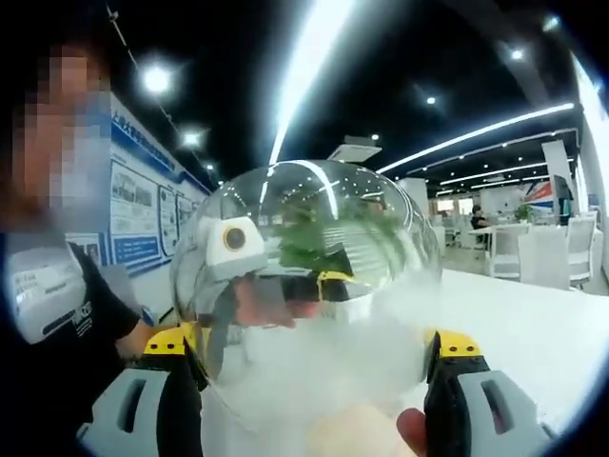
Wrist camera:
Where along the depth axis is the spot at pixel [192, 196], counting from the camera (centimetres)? about 383.9 centimetres
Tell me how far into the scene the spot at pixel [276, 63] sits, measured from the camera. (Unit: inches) about 62.4 inches
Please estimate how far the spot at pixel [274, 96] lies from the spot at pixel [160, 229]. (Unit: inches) about 96.2 inches
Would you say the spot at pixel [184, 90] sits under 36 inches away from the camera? no
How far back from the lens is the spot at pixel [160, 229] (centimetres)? about 229.6 centimetres
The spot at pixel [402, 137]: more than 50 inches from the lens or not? yes
